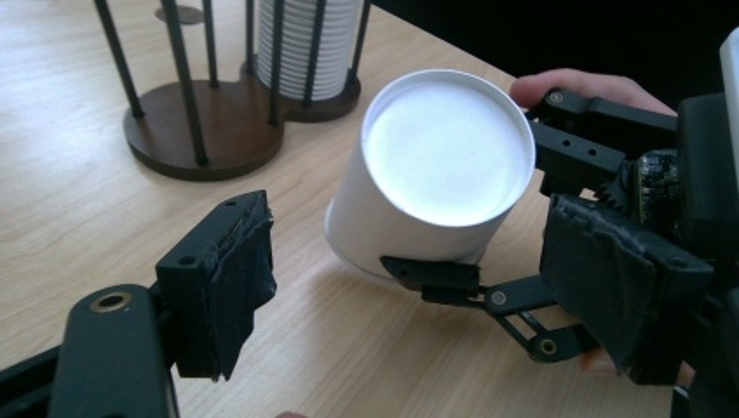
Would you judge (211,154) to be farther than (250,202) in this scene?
Yes

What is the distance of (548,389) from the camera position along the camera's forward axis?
0.650ft

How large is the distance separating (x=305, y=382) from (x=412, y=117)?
13.1cm

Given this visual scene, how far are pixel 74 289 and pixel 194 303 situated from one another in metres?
0.161

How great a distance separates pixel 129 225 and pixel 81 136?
0.294 ft

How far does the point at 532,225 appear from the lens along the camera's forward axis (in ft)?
0.935

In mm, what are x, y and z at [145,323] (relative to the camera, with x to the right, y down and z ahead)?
(-37, 19, 62)

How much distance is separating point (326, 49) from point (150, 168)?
0.150 meters

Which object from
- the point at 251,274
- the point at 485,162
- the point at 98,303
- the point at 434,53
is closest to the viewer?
the point at 98,303

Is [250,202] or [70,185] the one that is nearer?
[250,202]

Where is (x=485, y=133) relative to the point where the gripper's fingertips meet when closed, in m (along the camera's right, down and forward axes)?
(0.029, -0.033, 0.012)

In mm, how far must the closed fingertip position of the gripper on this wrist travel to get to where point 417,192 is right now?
17

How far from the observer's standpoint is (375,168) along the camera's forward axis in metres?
0.123

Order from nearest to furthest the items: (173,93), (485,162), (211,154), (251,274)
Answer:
(251,274)
(485,162)
(211,154)
(173,93)

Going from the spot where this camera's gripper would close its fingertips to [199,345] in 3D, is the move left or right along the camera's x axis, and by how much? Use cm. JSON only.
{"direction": "left", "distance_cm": 4.2}

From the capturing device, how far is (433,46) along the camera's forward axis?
18.94 inches

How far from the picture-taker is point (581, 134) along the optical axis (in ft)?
0.529

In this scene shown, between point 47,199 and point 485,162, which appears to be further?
point 47,199

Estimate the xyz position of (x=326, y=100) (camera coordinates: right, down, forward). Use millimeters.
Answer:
(-36, -92, 319)

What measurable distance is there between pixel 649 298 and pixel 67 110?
341mm

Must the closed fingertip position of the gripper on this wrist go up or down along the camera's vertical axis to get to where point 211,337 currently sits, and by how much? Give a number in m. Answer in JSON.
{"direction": "down", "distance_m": 0.017}

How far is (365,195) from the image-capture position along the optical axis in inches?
5.25

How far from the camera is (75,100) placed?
27.5 centimetres

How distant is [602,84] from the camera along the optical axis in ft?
0.541

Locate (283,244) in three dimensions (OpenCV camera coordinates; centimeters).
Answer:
(-5.2, 2.1, 22.7)

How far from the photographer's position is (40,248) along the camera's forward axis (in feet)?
0.638
